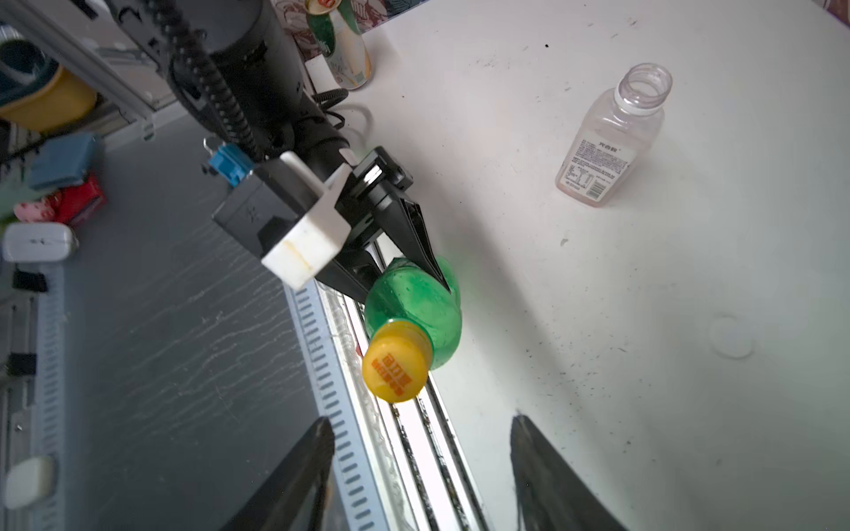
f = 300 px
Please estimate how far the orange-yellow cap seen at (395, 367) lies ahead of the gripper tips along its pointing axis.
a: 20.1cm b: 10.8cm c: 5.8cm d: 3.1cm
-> d
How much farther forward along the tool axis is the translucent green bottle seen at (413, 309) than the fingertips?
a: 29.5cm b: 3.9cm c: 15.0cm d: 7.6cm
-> d
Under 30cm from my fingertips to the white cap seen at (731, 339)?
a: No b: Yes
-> a
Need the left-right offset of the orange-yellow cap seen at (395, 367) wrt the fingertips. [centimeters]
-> left 1.2cm
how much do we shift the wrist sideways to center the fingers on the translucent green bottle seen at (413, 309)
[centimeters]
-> left 0.6cm
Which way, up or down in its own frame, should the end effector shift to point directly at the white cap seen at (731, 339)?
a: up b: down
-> b
